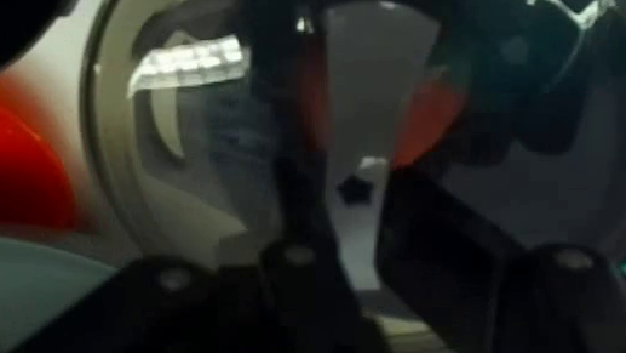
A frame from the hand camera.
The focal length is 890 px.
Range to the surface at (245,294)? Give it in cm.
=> About 12.9 cm.
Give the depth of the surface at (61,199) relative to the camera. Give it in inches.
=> About 12.3 in.
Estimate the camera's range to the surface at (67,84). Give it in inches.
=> Close to 12.0 in.
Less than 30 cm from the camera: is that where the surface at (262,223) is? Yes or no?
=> yes
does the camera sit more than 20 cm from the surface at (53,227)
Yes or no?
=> yes
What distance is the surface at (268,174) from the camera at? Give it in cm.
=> Estimated at 17.7 cm.
